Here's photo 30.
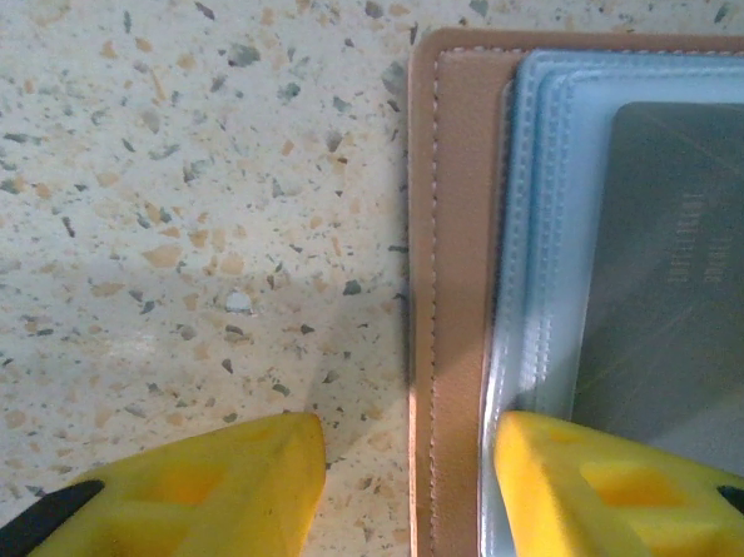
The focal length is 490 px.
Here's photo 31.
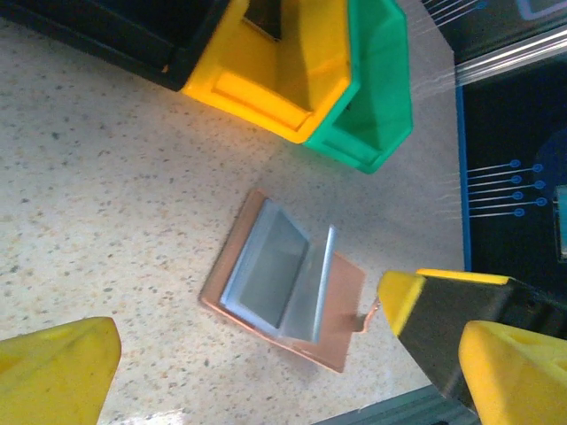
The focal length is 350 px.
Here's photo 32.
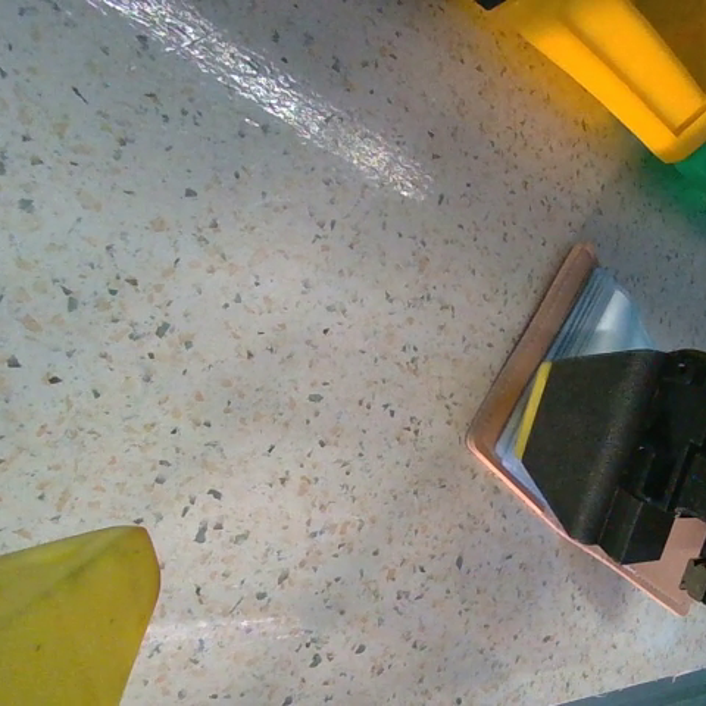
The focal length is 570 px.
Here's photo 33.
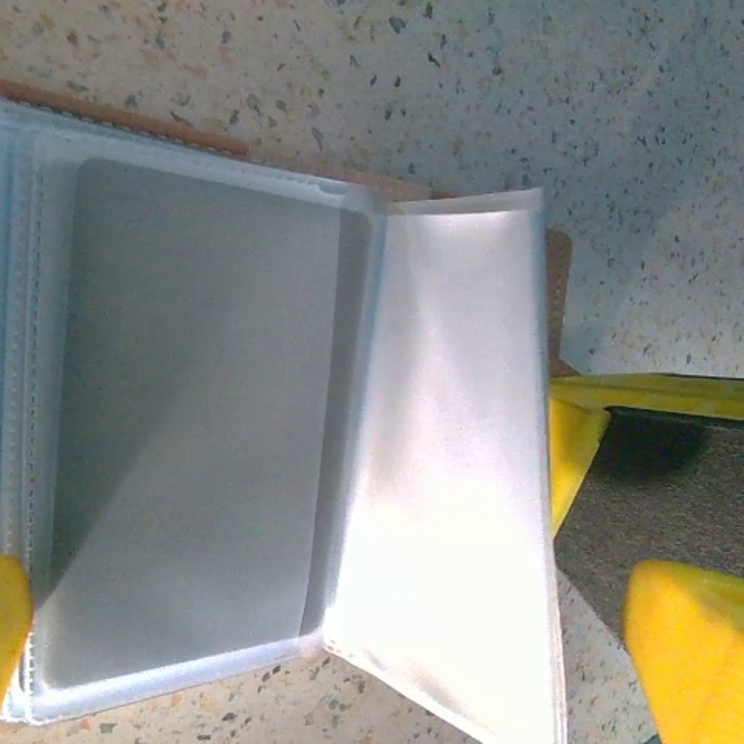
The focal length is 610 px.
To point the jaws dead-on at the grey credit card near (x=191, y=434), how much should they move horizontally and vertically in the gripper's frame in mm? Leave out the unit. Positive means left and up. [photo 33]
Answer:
[+24, +13]
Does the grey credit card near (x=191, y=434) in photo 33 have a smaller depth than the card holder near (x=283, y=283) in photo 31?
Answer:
yes
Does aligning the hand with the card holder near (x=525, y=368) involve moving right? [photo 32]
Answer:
yes
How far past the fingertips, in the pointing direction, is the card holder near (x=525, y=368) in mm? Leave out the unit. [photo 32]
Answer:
130
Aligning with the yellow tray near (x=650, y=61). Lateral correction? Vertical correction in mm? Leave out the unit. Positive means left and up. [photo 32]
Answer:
[-76, +73]
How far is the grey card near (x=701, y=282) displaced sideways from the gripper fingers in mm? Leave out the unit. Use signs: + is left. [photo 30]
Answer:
-49
